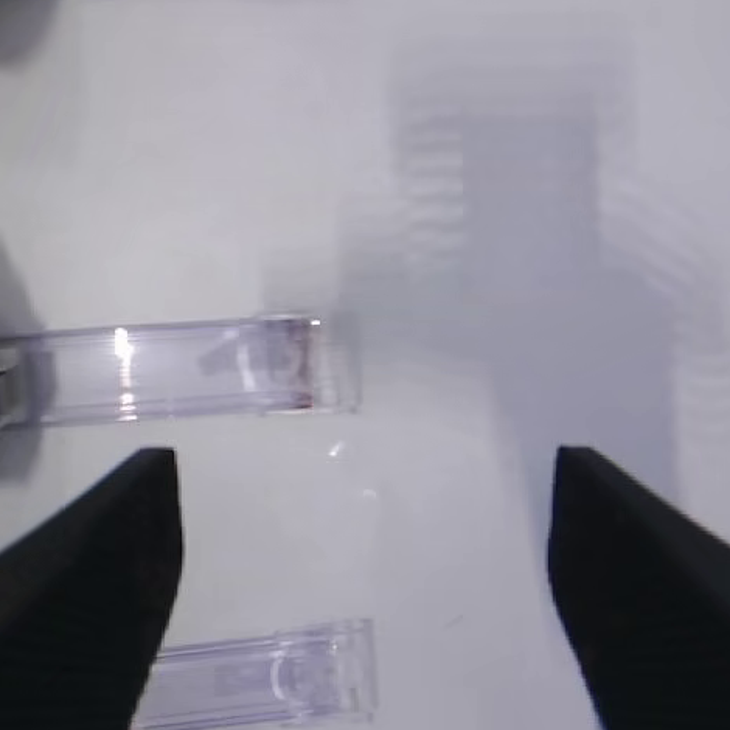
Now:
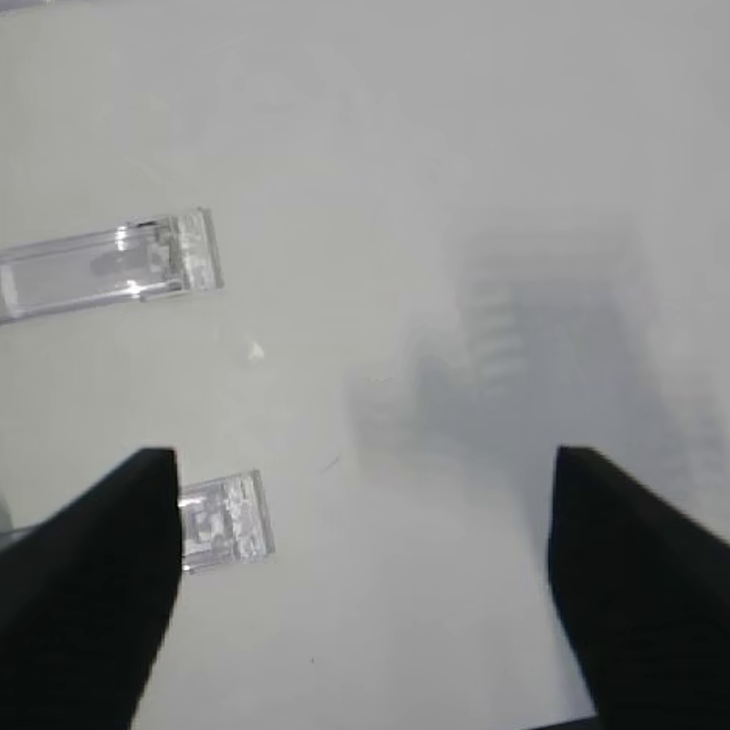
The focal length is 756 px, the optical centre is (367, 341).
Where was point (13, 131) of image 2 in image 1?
[114, 171]
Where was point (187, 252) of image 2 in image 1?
[323, 364]
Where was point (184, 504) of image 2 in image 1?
[281, 650]
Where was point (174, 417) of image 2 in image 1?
[282, 553]
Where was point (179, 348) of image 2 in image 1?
[297, 475]
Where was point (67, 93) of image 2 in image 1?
[192, 130]
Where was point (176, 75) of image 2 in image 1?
[341, 127]
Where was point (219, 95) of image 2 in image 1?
[394, 164]
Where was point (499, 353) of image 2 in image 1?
hidden
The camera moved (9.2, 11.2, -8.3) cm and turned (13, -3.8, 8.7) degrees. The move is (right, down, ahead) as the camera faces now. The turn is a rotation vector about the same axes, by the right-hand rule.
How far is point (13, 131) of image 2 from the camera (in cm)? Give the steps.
Same point in image 1: (114, 171)
Lens distortion: small
Without the rotation = (114, 171) rotated by (-13, 3.8, -8.7) degrees = (164, 381)
Disparity in y = 381 - 131 = 250 px
Pixels from centre = 381 - 341 = 40 px
Depth = (focal length * move down - pixels from centre * move ahead) / disparity = (756 * 11.2 - 40 * (-8.3)) / 250 = (8467.2 - (-332)) / 250 = 8799.2 / 250 = 35.2 cm
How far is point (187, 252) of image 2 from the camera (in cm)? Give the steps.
Same point in image 1: (323, 364)
Lens distortion: small
Without the rotation = (323, 364) rotated by (-13, 3.8, -8.7) degrees = (390, 542)
Disparity in y = 542 - 252 = 290 px
Pixels from centre = 542 - 341 = 201 px
Depth = (focal length * move down - pixels from centre * move ahead) / disparity = (756 * 11.2 - 201 * (-8.3)) / 290 = (8467.2 - (-1668.3)) / 290 = 10135.5 / 290 = 35.0 cm
